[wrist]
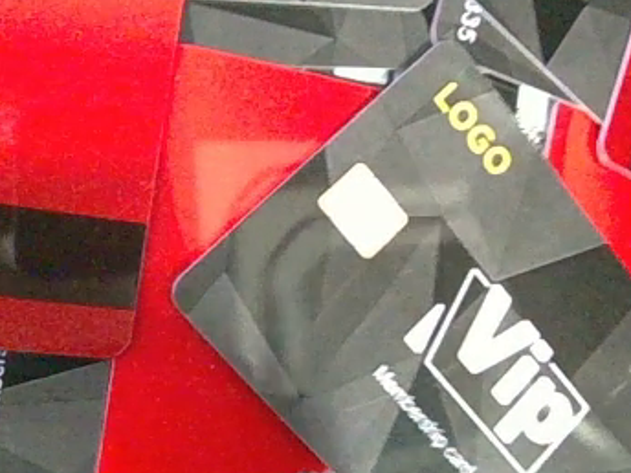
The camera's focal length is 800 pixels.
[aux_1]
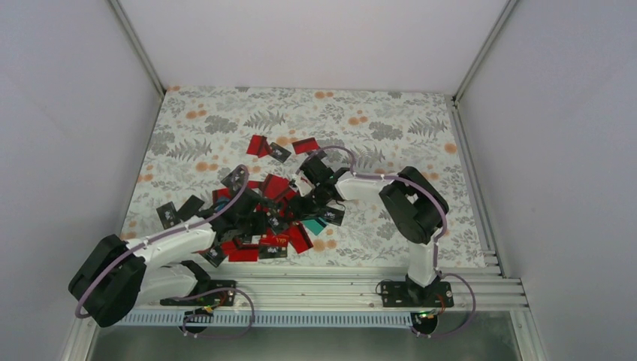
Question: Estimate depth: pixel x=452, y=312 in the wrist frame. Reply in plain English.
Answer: It's roughly 115 mm from the lens.

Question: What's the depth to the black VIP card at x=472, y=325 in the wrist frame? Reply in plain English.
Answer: Approximately 116 mm.

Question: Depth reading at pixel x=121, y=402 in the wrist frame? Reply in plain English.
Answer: Its depth is about 102 mm.

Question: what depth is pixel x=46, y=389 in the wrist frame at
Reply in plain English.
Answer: Depth: 100 mm.

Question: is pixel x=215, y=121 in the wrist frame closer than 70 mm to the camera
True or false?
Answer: false

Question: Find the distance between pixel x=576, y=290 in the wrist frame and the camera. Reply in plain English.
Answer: Its depth is about 121 mm.

